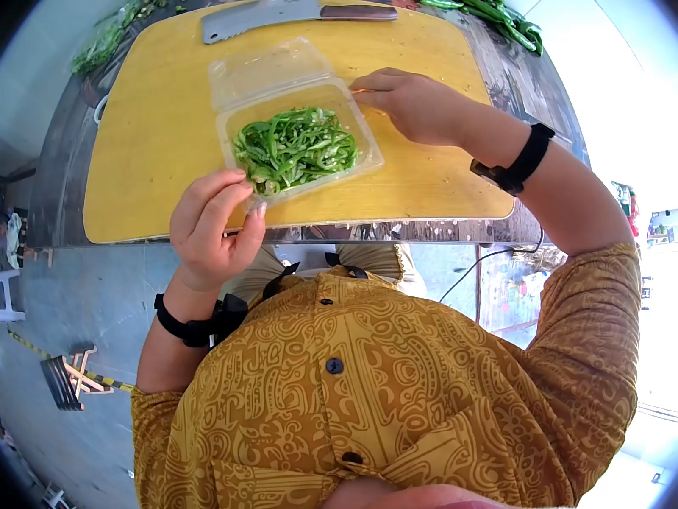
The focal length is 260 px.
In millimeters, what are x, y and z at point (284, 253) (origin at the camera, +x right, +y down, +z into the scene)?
(-211, -5, 993)

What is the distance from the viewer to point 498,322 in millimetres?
1194

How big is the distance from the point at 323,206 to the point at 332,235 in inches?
1.31

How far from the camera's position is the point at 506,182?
0.207 m

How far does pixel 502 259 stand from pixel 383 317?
1272 mm

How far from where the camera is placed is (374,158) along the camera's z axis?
22.7 centimetres

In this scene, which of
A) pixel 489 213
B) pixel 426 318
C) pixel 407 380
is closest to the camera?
pixel 407 380

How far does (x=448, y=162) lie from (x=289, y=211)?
0.203 m

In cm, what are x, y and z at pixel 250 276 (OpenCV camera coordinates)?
(-18.4, 4.5, 51.6)

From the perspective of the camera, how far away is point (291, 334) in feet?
0.665

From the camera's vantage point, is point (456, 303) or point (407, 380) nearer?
point (407, 380)

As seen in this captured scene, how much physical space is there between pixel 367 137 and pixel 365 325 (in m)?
0.168

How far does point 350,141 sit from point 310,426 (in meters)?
0.250

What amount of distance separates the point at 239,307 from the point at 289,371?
0.459 feet

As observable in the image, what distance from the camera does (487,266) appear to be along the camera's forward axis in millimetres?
1148

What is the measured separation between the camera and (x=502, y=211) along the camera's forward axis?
30.2 centimetres

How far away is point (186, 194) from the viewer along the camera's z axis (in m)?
0.179

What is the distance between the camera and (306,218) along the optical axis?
26.0 centimetres

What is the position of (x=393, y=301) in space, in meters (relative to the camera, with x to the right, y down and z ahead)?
(0.047, 0.041, 0.221)

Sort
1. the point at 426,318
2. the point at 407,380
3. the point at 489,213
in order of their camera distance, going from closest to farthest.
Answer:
the point at 407,380 < the point at 426,318 < the point at 489,213

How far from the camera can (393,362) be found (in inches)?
6.91

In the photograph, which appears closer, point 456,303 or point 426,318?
point 426,318
